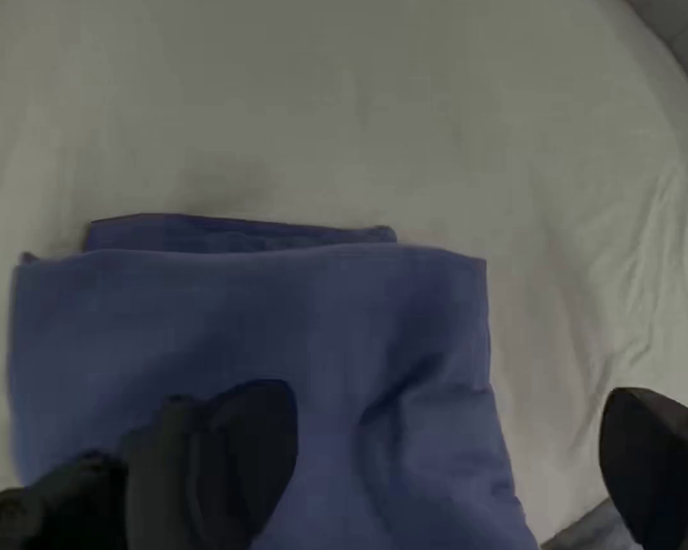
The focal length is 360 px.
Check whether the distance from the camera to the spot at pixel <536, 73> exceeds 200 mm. yes
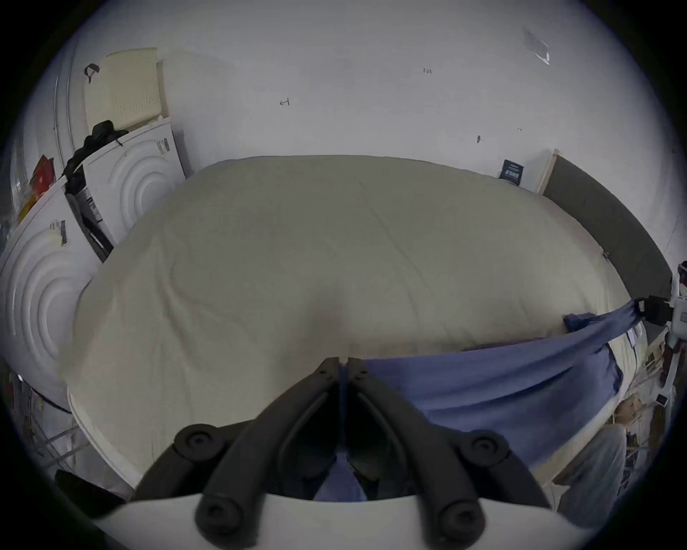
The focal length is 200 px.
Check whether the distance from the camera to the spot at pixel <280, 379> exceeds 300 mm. no
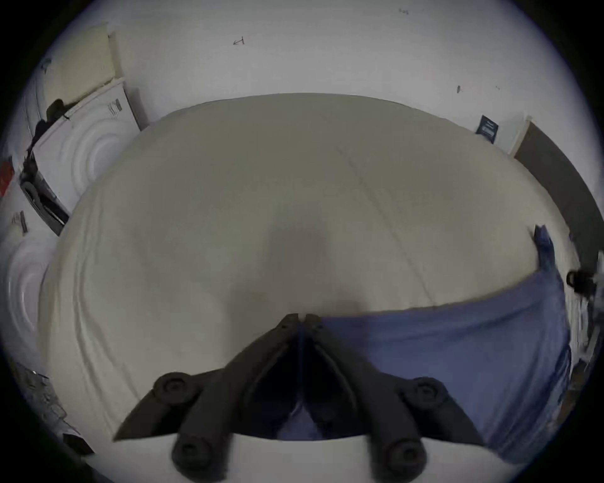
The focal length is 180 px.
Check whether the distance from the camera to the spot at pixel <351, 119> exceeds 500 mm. no
